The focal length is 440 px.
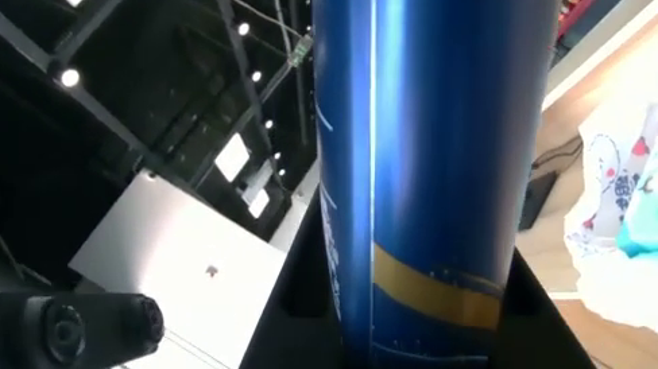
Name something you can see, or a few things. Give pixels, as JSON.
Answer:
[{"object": "bottle", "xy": [432, 135]}]

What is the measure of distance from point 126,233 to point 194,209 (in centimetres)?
67.3

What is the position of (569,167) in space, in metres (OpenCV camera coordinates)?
(0.627, -0.044, 1.108)

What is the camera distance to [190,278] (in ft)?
13.900

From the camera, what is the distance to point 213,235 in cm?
438.7

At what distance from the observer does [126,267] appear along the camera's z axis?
168.56 inches

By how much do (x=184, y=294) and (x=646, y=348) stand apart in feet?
12.185

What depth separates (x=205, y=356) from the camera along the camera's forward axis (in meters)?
3.985

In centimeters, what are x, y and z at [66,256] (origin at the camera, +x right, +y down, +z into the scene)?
(-249.4, 69.6, 441.0)

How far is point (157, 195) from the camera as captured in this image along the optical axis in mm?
4537

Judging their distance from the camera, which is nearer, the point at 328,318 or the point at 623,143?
the point at 328,318

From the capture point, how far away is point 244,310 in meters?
4.124

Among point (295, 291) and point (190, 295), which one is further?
point (190, 295)

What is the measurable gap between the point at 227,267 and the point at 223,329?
0.568 m

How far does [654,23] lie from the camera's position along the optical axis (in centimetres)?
77.3

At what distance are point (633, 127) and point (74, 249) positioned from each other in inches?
191.36

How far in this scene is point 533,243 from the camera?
1074 mm

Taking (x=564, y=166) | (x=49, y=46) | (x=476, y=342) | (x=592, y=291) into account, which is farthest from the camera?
(x=49, y=46)
